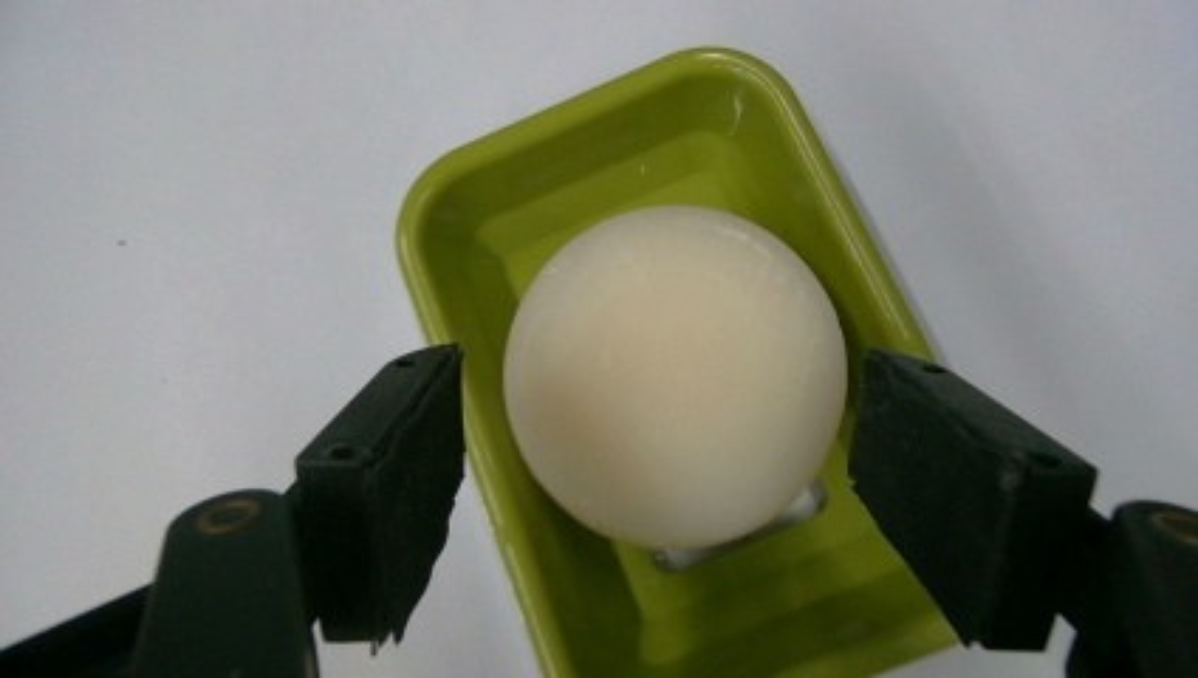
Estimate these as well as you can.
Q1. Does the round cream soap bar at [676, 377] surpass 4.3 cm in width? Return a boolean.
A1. True

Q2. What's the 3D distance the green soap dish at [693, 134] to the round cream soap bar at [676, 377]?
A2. 68 mm.

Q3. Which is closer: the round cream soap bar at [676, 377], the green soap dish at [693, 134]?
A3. The round cream soap bar.

